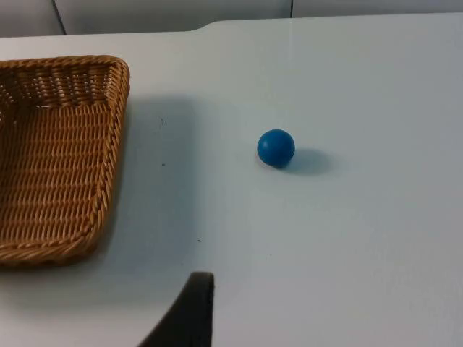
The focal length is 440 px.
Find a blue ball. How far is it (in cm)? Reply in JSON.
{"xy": [275, 144], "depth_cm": 50.8}
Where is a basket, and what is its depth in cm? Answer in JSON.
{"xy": [63, 104], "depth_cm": 59.6}
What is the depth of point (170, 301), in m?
0.426
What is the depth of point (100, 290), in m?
0.437
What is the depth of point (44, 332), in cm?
41.2
